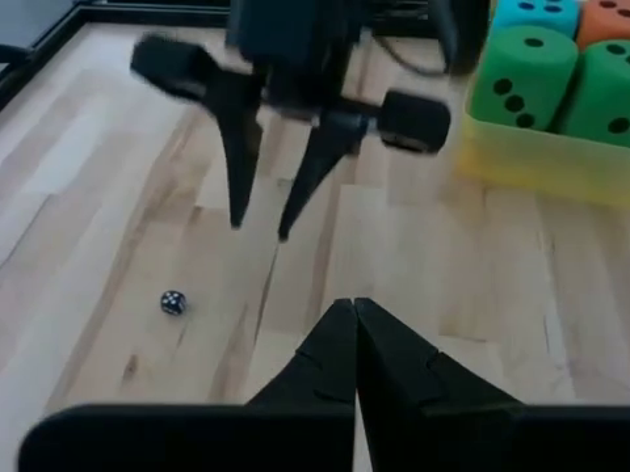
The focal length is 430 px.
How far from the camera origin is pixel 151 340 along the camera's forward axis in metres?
0.313

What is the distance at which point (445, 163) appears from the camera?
16.46 inches

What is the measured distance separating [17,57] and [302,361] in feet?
2.048

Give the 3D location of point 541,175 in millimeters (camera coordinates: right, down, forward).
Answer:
(202, -54, 377)

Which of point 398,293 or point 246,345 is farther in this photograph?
point 398,293

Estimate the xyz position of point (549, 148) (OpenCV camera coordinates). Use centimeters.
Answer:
(19.5, -7.3, 35.1)

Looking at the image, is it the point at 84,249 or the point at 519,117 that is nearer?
the point at 84,249

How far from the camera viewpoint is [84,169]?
1.401 ft

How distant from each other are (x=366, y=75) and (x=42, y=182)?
37.4 cm

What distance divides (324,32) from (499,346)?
9.49 inches

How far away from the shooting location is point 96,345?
31.2cm

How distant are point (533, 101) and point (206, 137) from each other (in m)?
0.327

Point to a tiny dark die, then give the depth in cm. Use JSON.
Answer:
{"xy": [172, 304], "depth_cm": 32.4}

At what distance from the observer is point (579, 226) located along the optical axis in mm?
367

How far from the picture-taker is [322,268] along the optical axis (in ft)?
1.140

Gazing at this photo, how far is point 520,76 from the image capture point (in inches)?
15.30

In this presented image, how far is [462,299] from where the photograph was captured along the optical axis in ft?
1.070

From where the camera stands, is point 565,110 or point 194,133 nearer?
point 565,110
